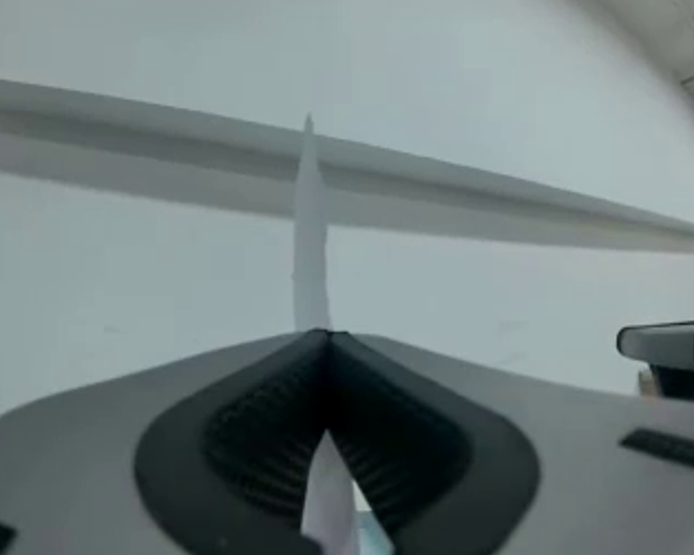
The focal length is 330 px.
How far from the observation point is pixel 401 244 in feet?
2.901

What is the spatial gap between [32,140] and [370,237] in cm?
85.1

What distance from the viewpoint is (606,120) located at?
1186 millimetres

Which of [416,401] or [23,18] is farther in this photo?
[23,18]

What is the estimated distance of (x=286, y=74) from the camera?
607 mm

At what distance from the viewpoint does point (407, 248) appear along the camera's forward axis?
892 millimetres

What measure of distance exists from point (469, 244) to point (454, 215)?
0.098m

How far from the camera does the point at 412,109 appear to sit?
73.5cm

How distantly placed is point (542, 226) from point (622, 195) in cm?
43.0

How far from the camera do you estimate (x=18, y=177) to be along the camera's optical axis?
0.516 m

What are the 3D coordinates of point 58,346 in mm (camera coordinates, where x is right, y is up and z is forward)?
(-571, -179, 566)

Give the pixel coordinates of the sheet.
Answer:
(308, 220)

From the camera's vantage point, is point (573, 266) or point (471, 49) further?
point (573, 266)

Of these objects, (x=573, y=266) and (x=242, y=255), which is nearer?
(x=242, y=255)

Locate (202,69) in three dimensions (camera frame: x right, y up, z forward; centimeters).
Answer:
(-29.1, 40.0, 53.5)

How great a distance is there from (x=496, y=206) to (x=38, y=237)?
1245 millimetres

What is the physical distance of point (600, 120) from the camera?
115.7 centimetres

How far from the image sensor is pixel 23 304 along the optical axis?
1.750 feet
